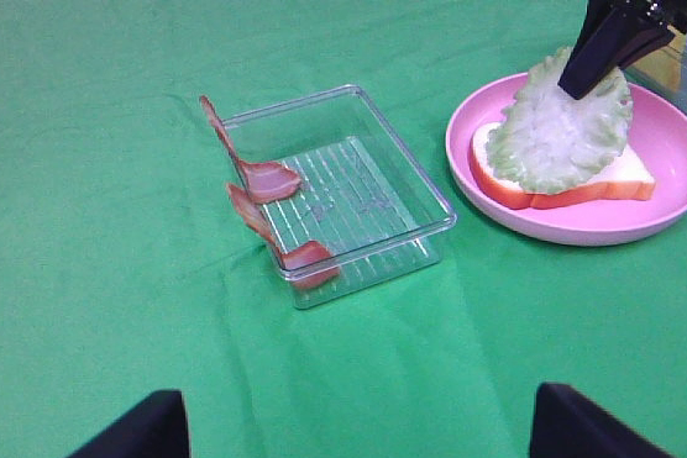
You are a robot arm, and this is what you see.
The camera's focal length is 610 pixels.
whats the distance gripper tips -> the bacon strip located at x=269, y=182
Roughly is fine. 0.43 meters
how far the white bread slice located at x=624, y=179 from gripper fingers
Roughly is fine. 0.44 meters
